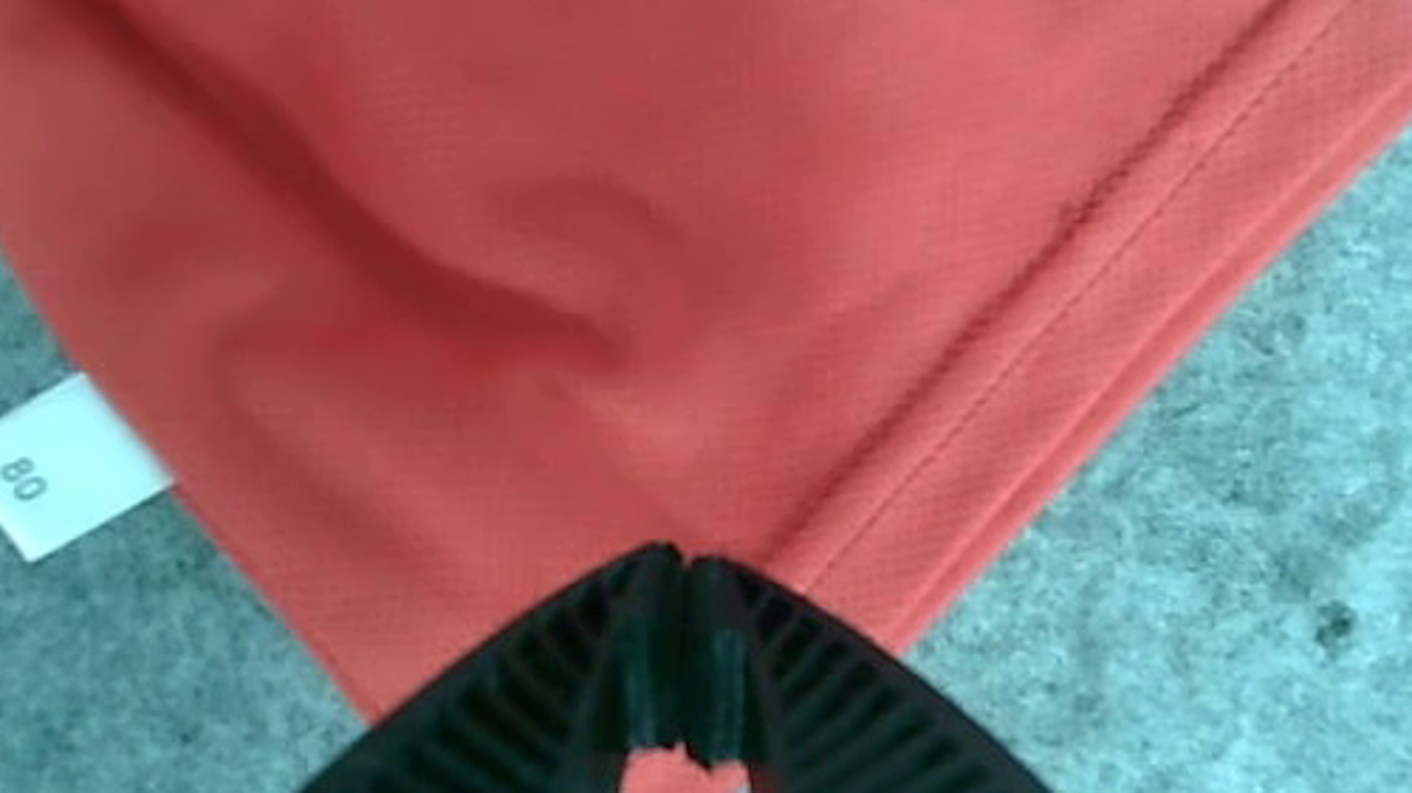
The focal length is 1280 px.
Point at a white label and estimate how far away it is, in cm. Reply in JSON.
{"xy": [55, 467], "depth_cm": 16.3}
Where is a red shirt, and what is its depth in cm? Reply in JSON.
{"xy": [631, 46], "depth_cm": 16.0}
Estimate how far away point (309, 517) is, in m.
0.15
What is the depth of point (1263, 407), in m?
0.17
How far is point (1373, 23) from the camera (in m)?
0.15
